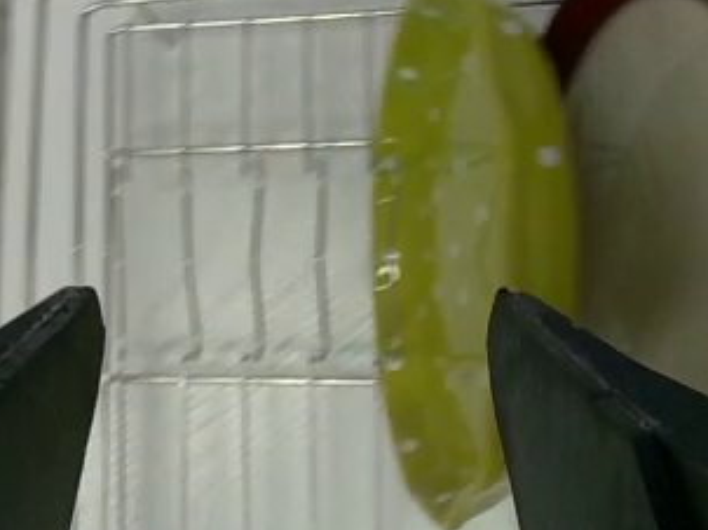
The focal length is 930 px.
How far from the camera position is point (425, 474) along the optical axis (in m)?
0.354

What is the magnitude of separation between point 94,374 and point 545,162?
147mm

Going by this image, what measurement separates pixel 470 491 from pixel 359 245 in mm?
165

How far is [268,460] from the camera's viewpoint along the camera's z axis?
449 mm

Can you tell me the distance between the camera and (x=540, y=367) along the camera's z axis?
121 mm

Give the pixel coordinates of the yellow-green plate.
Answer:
(474, 242)

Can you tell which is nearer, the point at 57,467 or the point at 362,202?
the point at 57,467

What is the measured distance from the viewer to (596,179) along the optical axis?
1.161 feet

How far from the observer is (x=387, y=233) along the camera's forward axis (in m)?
0.414

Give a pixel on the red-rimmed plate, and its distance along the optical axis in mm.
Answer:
(699, 198), 287 mm

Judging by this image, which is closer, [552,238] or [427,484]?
[552,238]

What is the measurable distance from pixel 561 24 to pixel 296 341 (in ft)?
0.628

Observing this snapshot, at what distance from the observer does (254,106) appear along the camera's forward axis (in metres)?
0.458

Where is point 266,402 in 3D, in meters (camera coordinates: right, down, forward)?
(-0.043, 0.065, 0.450)

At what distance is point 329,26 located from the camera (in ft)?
1.487

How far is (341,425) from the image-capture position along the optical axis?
1.458 feet

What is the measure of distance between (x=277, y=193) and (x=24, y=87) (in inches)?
5.98

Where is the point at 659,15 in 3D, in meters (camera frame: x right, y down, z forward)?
(0.102, -0.083, 0.308)

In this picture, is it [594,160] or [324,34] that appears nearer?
[594,160]
